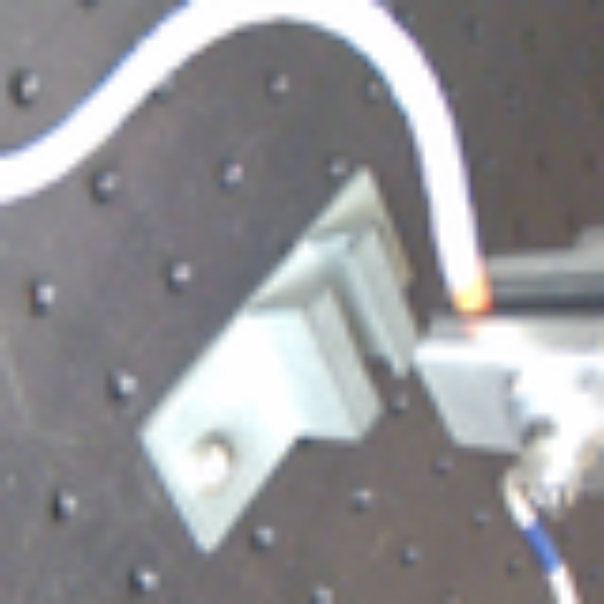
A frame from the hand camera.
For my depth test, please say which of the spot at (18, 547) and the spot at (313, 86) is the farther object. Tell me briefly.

The spot at (313, 86), by depth.

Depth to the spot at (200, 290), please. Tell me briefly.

That's 19.2 cm.

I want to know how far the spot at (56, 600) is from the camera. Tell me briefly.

The camera is 16.8 cm from the spot at (56, 600).

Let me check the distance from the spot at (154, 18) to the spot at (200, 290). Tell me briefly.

Roughly 5.0 cm.

